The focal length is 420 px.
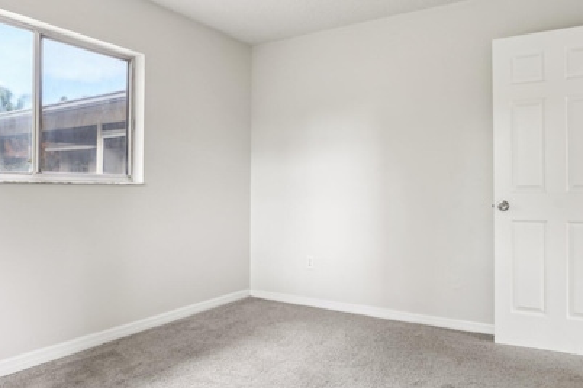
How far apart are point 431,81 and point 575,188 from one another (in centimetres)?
128

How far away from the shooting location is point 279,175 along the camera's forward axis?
13.1 ft

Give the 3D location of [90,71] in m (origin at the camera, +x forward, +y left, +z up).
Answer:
(3.01, 1.35, 0.84)

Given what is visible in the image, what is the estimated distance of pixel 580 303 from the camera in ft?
8.06

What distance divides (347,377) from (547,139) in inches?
75.6

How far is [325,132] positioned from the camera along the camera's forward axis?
3.71 m

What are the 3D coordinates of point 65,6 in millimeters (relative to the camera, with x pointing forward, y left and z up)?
(2748, 1379, 1163)

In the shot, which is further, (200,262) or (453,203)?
(200,262)

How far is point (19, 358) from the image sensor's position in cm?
254

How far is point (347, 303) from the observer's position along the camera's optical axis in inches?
141

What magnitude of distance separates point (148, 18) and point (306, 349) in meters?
2.64

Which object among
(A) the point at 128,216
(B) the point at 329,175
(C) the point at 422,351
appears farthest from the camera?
(B) the point at 329,175

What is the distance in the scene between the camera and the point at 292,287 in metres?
3.90

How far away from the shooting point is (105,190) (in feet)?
9.78

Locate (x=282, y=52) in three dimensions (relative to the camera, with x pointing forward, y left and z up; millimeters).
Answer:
(3990, 72, 1334)

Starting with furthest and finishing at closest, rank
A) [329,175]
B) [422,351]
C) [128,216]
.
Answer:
[329,175], [128,216], [422,351]

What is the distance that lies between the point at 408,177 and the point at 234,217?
1667 mm

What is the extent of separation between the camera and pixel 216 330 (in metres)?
3.14

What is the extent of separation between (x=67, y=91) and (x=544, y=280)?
3313mm

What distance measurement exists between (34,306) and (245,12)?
8.26 feet

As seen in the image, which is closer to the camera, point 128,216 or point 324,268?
point 128,216

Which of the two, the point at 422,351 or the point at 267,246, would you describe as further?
the point at 267,246

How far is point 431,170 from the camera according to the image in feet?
10.3
